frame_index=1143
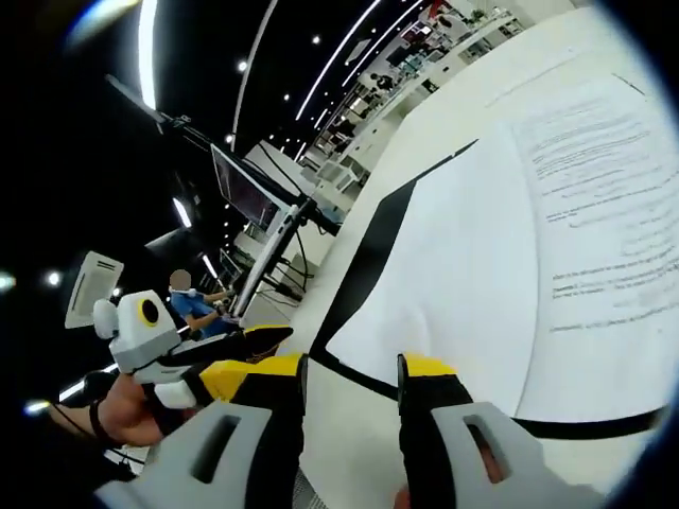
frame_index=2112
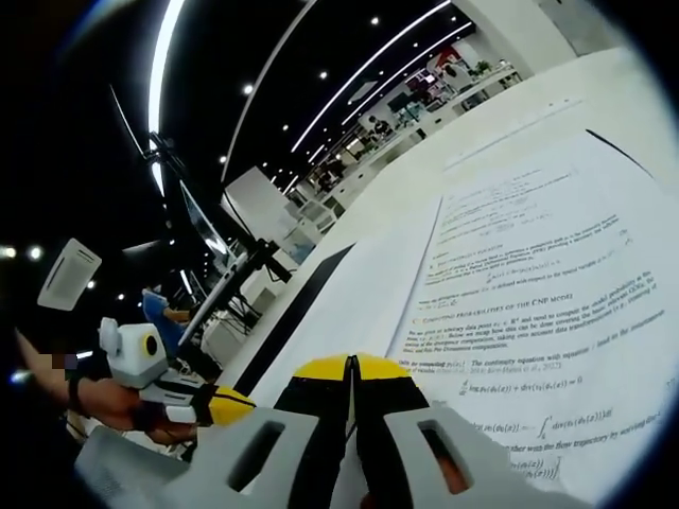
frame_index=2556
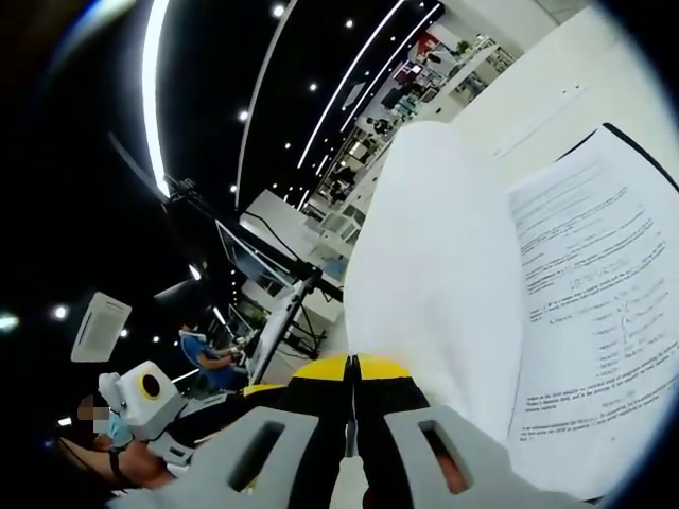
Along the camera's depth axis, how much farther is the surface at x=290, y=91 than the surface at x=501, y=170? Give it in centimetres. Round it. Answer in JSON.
{"answer_cm": 286}
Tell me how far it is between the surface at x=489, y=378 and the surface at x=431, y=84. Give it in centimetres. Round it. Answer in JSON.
{"answer_cm": 477}
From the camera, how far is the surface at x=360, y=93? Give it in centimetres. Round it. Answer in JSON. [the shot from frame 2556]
{"answer_cm": 500}
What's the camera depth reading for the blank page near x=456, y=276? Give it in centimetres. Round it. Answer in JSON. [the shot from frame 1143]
{"answer_cm": 16}
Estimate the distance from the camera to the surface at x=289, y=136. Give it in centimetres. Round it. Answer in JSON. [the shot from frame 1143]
{"answer_cm": 488}
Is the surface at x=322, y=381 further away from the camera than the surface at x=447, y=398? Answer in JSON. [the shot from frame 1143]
{"answer": true}
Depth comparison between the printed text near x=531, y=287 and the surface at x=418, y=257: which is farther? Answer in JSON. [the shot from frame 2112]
{"answer": "surface at x=418, y=257"}
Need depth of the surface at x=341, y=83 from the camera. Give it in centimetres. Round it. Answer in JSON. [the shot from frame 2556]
{"answer_cm": 384}
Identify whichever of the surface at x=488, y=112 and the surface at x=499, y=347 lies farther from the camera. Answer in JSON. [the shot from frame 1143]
{"answer": "surface at x=488, y=112"}
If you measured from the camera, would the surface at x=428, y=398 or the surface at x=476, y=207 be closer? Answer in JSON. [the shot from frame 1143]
{"answer": "surface at x=428, y=398"}
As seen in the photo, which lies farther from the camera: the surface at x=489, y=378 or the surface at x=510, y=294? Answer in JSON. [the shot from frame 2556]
{"answer": "surface at x=510, y=294"}
